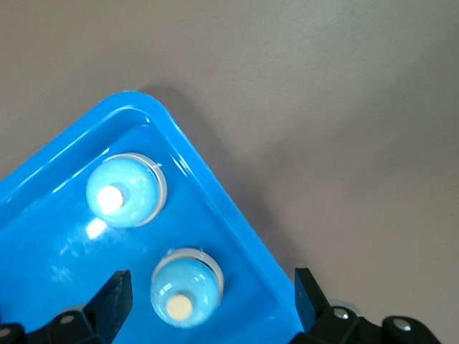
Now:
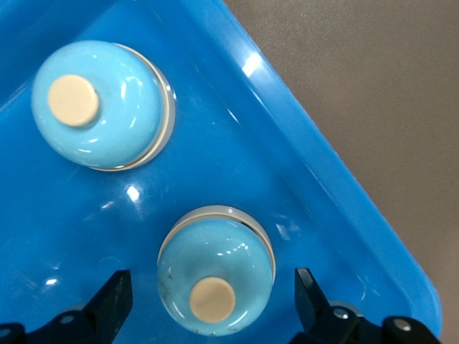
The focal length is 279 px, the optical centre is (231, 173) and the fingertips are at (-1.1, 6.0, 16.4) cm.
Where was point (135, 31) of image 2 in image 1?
[143, 141]
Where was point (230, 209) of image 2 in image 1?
[197, 252]
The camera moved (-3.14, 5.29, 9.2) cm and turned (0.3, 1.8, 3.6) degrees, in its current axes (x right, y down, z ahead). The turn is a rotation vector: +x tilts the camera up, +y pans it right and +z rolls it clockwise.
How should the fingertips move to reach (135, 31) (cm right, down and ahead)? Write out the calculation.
In image 1: (143, 141)
Lens distortion: small
Without the rotation = (143, 141) rotated by (-0.3, -1.8, -3.6) degrees = (132, 148)
Parallax in y = 148 - 31 = 117 px
Pixels from centre = 148 - 173 = -25 px
Depth = (focal length * move down - pixels from centre * move ahead) / parallax = (279 * 5.29 - (-25) * 9.2) / 117 = (1475.91 - (-230)) / 117 = 1705.91 / 117 = 14.6 cm
Right of the camera = (x - centre x) * depth / focal length = (135 - 231) * 14.6 / 279 = -5.0 cm
Down from the camera = (y - centre y) * depth / focal length = (31 - 173) * 14.6 / 279 = -7.4 cm
From the fingertips = (right, down, depth) - fingertips = (-5.0, -7.4, 14.6) - (-1.1, 6.0, 16.4) = (-3.9, -13.4, -1.8) cm
Between the fingers? no
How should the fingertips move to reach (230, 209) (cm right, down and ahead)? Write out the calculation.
In image 1: (197, 252)
Lens distortion: small
Without the rotation = (197, 252) rotated by (-0.3, -1.8, -3.6) degrees = (193, 256)
Parallax in y = 256 - 209 = 47 px
Pixels from centre = 256 - 173 = 83 px
Depth = (focal length * move down - pixels from centre * move ahead) / parallax = (279 * 5.29 - 83 * 9.2) / 47 = (1475.91 - 763.6) / 47 = 712.31 / 47 = 15.2 cm
Right of the camera = (x - centre x) * depth / focal length = (230 - 231) * 15.2 / 279 = -0.1 cm
Down from the camera = (y - centre y) * depth / focal length = (209 - 173) * 15.2 / 279 = 2.0 cm
From the fingertips = (right, down, depth) - fingertips = (-0.1, 2.0, 15.2) - (-1.1, 6.0, 16.4) = (1.0, -4.0, -1.2) cm
Between the fingers? no
